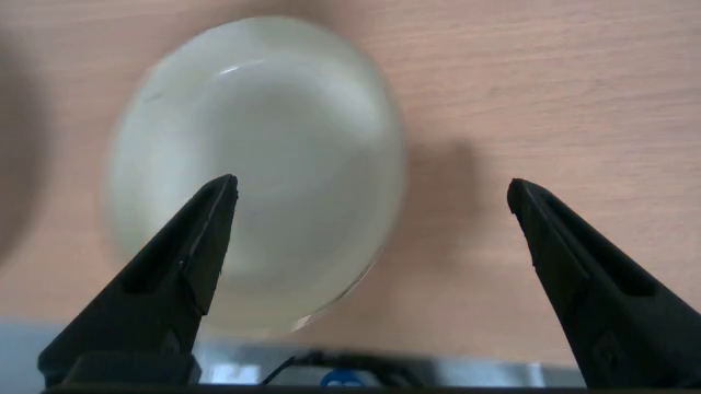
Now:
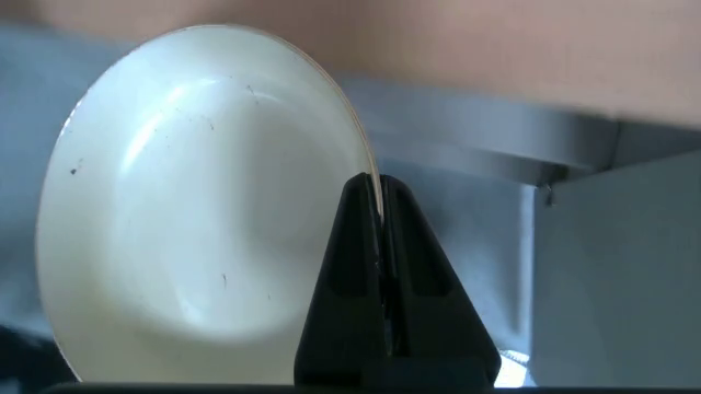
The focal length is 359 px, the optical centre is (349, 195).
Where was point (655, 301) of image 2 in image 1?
out of view
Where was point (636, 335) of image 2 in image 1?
out of view
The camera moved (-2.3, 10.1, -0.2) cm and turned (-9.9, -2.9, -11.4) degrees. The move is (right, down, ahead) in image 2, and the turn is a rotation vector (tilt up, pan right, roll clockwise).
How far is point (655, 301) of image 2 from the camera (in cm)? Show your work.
In image 1: out of view, so can't triangulate
Depth by eye ≈ 32.0 cm
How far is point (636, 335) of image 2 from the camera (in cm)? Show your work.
In image 1: out of view, so can't triangulate
Depth by eye ≈ 34.6 cm
